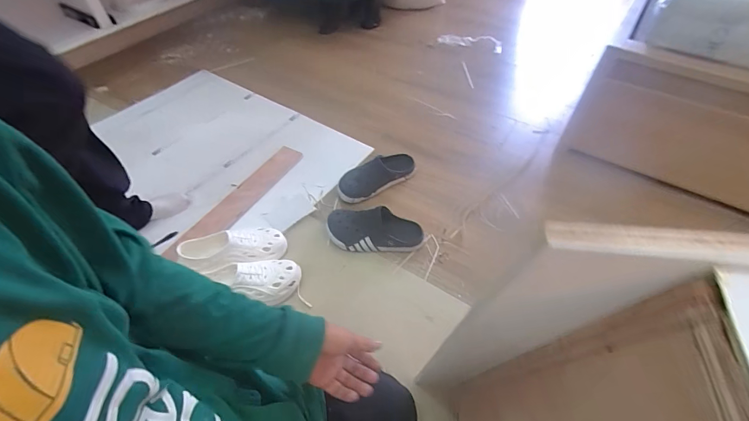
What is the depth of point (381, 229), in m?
0.952
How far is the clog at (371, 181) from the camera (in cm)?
113.0
